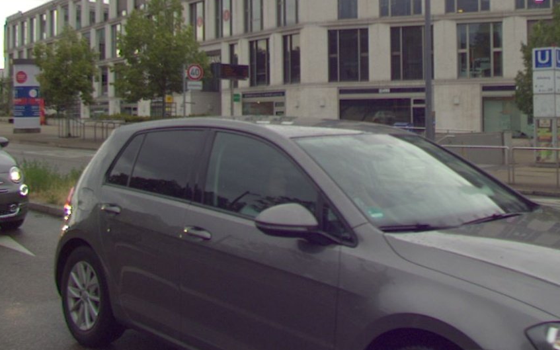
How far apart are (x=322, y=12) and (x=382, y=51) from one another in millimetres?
4744

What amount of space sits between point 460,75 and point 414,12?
16.0 feet

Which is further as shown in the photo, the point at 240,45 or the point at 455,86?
the point at 240,45

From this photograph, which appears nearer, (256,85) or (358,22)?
(358,22)

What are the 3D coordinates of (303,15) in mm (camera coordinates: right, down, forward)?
(1569, -10256, 42917)

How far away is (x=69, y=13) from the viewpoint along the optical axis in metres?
78.7

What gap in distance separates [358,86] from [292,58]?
5712mm

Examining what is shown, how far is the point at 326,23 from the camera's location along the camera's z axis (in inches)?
1659

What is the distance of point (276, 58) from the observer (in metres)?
45.8

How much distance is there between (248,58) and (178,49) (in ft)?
70.0

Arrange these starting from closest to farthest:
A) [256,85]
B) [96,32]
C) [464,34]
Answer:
[464,34] → [256,85] → [96,32]

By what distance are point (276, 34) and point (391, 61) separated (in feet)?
29.2

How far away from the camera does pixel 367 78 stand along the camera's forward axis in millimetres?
41803

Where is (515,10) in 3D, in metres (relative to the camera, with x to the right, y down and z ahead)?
(14.19, -9.51, 37.95)

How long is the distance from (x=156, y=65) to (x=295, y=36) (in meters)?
19.0

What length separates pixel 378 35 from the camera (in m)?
40.9

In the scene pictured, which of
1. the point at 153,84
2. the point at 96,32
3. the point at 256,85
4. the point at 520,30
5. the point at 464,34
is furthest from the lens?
the point at 96,32

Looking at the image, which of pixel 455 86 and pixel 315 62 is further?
pixel 315 62

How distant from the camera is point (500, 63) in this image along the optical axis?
145 feet

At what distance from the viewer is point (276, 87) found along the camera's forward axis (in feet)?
151

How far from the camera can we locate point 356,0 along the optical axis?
44.9 m

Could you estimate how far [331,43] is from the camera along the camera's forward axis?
44.4 metres

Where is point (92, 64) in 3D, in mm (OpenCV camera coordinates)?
(-9418, -5466, 33760)
